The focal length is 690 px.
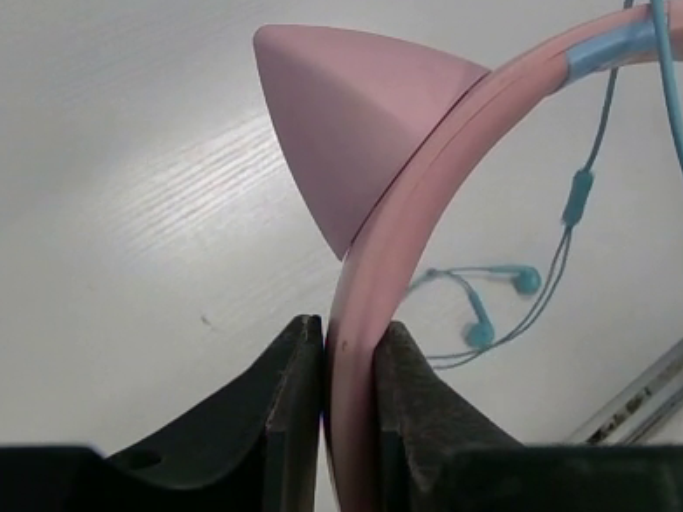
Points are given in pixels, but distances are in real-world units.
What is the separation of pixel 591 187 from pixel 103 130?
326 mm

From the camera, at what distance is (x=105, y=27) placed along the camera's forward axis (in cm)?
43.2

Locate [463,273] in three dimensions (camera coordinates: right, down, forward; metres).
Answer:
(0.080, 0.011, 0.442)

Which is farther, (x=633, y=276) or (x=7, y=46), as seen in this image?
(x=633, y=276)

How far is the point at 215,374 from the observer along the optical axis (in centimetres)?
39.8

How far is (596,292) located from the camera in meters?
0.46

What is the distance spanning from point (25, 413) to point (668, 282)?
16.41 inches

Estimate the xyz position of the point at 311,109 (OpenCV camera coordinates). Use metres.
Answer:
(-0.006, -0.031, 0.144)

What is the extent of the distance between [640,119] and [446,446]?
0.48 metres

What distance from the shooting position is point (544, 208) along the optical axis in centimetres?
46.4

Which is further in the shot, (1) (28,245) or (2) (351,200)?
(1) (28,245)

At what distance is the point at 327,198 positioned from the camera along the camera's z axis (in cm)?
14.5

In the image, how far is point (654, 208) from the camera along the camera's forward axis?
18.94 inches

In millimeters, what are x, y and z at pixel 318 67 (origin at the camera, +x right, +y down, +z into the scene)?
(-5, -39, 143)

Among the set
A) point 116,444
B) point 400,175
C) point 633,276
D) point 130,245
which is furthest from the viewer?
point 633,276

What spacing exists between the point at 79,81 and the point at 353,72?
1.082 ft

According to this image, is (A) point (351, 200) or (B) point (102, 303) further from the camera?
(B) point (102, 303)

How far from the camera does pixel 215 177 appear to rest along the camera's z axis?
425mm

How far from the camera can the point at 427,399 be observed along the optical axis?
0.312 feet

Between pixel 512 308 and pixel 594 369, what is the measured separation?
0.07m

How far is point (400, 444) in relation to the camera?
79mm

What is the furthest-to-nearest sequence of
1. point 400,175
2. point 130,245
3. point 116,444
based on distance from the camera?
point 130,245, point 116,444, point 400,175

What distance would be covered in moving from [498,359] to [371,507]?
32.6cm
